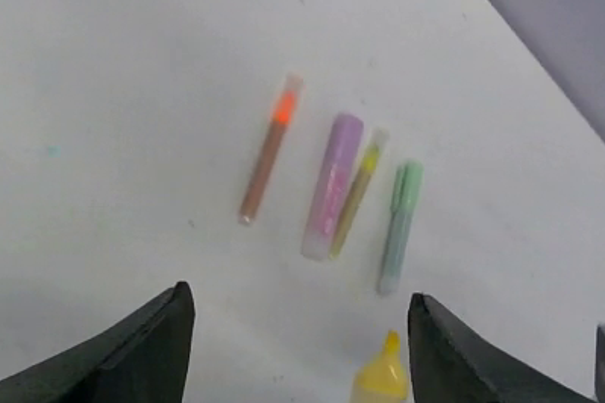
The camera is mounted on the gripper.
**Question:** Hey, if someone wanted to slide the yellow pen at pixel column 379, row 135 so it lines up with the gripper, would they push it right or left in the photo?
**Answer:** left

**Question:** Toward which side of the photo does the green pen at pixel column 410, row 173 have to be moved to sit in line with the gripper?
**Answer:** left

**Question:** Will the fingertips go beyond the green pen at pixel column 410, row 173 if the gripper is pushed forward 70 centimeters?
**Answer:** yes

